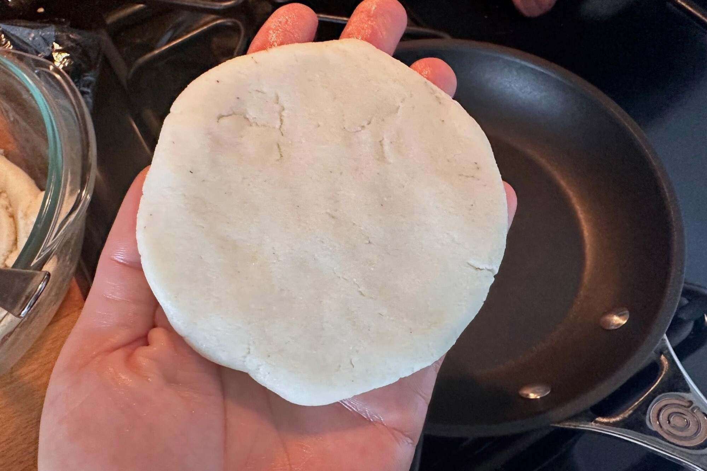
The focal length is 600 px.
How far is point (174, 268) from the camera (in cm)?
26.1
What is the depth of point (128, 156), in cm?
40.5
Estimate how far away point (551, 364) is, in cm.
39.3
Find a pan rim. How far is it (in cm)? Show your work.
Pixel: (675, 240)
Edge pixels: (562, 67), (602, 398)
Size in pixels = √((602 - 562)² + (398 - 67)²) = 333 px
Actual size ≈ 21.5 cm
Distance from the camera = focal length × actual size / size in pixels = 600 × 21.5 / 333 = 38.7 cm
